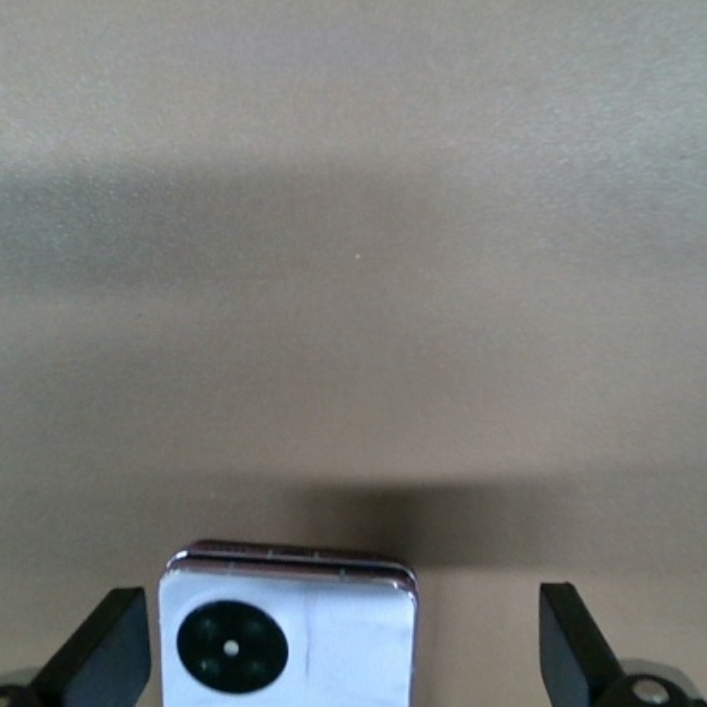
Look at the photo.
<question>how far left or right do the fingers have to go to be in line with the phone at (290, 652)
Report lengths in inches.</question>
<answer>Left by 0.6 inches.</answer>
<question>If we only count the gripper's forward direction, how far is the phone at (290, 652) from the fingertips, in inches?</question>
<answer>~0.7 inches.</answer>
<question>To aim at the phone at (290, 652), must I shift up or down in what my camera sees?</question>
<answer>Down.</answer>
